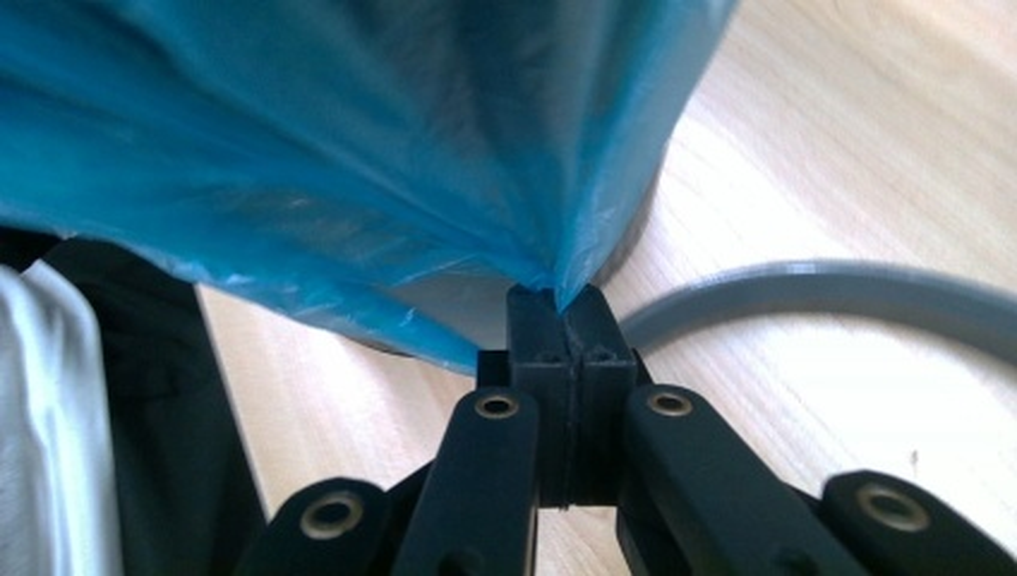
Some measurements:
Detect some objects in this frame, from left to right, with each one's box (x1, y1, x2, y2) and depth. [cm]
1. white cloth: [0, 262, 122, 576]; 24.4 cm
2. gray curved tube: [621, 262, 1017, 365]; 18.3 cm

